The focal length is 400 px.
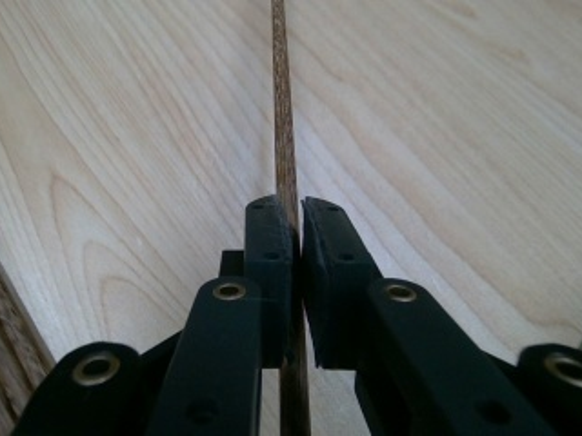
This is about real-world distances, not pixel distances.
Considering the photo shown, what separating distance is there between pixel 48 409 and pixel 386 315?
0.169 feet

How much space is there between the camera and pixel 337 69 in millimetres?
188

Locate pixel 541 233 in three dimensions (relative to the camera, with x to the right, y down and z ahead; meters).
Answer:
(0.100, 0.006, 0.167)

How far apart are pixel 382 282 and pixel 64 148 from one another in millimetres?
135

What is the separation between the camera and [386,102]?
18.4 cm

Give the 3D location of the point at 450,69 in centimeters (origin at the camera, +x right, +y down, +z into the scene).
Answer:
(7.7, -7.3, 19.9)

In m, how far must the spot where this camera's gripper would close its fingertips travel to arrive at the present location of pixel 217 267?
0.04

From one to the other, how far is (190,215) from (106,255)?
0.03 metres

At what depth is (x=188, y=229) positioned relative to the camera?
0.469ft

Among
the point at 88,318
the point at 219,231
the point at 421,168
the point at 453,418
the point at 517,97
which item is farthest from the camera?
the point at 517,97

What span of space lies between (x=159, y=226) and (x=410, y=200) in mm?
99

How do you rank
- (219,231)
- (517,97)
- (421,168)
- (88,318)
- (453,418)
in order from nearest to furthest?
(453,418)
(88,318)
(219,231)
(421,168)
(517,97)

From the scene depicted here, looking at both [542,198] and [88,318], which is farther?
[542,198]

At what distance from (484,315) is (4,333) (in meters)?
0.16

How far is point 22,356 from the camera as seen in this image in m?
0.11

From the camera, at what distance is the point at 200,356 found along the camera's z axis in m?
0.06

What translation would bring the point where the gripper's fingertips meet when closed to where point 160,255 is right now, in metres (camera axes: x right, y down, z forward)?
(-0.046, 0.007, 0.025)

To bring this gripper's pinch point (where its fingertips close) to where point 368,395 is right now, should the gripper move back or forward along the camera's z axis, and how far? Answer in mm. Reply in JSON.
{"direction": "back", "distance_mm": 39}

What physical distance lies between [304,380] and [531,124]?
171mm

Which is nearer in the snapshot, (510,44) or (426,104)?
(426,104)

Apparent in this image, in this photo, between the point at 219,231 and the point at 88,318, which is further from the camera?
the point at 219,231

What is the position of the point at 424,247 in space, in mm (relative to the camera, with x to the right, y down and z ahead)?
(51, 11, 156)

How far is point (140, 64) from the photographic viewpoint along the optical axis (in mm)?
172

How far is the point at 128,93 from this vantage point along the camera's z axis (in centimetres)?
16.4

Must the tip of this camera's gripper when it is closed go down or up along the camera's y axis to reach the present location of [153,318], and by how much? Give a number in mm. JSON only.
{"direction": "down", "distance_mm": 27}

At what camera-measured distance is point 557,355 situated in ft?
0.20

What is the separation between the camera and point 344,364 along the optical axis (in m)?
0.08
